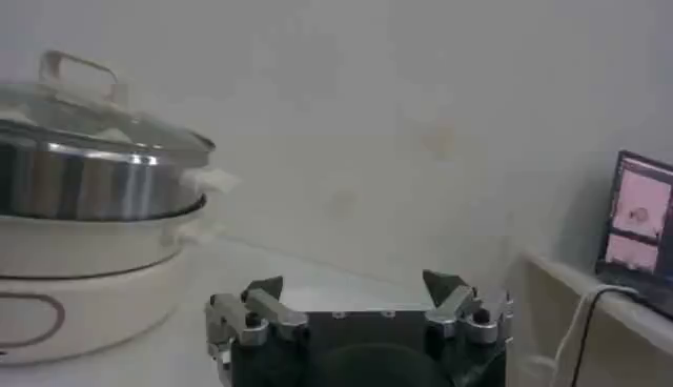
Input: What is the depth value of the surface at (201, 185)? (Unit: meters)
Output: roughly 0.361 meters
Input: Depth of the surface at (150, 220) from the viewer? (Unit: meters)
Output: roughly 0.343 meters
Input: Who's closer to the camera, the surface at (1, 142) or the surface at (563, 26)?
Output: the surface at (1, 142)
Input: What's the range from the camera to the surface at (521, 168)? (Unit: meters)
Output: roughly 0.727 meters
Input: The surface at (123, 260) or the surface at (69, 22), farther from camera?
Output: the surface at (69, 22)
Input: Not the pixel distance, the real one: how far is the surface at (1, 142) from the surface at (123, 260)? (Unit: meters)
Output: roughly 0.137 meters
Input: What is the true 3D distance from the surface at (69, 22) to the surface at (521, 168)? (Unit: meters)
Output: roughly 0.951 meters
